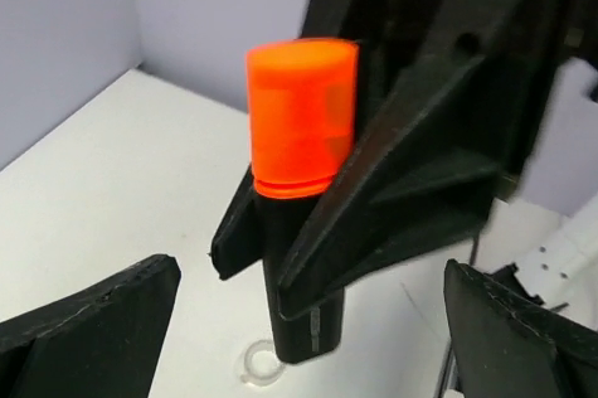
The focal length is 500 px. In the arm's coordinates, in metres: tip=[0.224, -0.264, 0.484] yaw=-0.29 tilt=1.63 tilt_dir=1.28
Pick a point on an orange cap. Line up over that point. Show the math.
Orange cap: pixel (300, 78)
Spot straight below the gripper: (307, 270)
Error right in the picture ~ -0.009 m
Error up in the picture ~ 0.010 m
Picture right, in the arm's axes = (cos(yaw), sin(yaw)) = (cos(-0.29), sin(-0.29)) = (0.958, -0.286)
Picture up, in the arm's axes = (-sin(yaw), cos(yaw)) = (0.286, 0.958)
Move = error right * picture right + error up * picture up = -0.009 * (0.958, -0.286) + 0.010 * (0.286, 0.958) = (-0.006, 0.012) m
Target = tip + move = (0.224, -0.264) + (-0.006, 0.012) = (0.218, -0.252) m
Distance to move = sqrt((-0.006)**2 + 0.012**2) = 0.013 m
Lined up before the move (within 0.02 m)? 0.013 < 0.02, so yes
